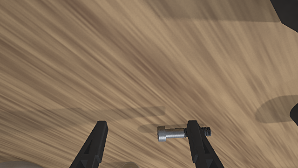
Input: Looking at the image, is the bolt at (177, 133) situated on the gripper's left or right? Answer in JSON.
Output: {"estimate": "right"}
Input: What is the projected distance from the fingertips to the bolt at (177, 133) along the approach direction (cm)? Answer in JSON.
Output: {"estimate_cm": 0.6}
